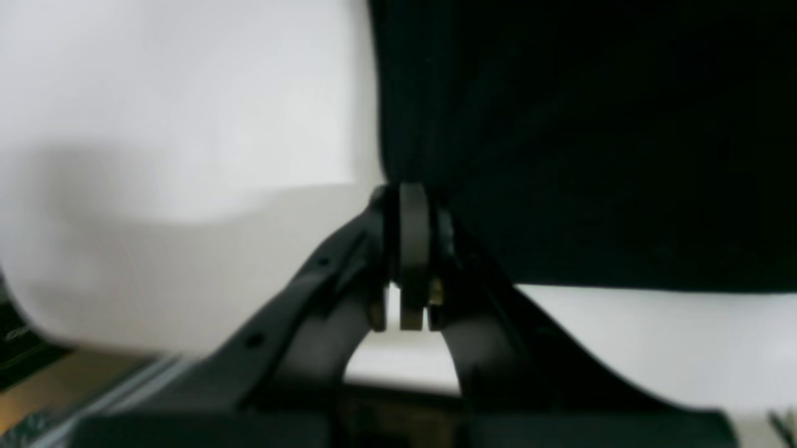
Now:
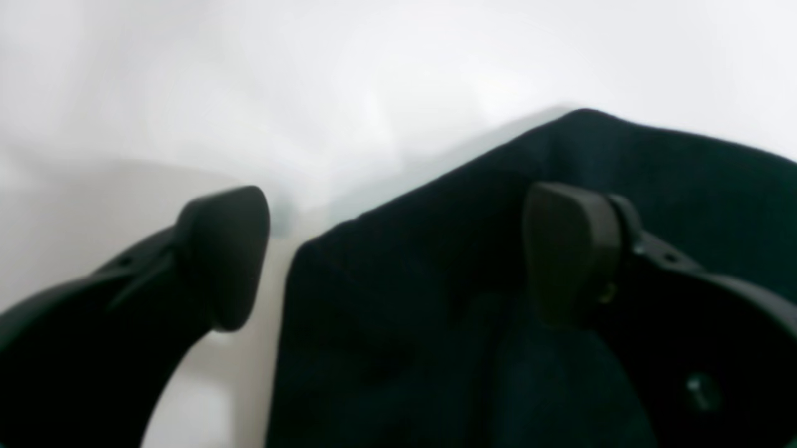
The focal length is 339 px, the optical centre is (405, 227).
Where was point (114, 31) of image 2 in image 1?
out of view
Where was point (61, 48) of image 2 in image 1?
out of view
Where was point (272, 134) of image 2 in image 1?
out of view
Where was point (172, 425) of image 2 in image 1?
out of view
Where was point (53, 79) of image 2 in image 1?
out of view
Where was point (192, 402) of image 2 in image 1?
out of view
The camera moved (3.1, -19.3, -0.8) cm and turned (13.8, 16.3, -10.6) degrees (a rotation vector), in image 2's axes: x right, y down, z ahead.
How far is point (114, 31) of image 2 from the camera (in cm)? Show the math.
Same point in image 1: out of view, so can't triangulate
Depth ≈ 13.7 cm
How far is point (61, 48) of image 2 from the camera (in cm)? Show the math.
Same point in image 1: out of view, so can't triangulate
Depth ≈ 13.7 cm
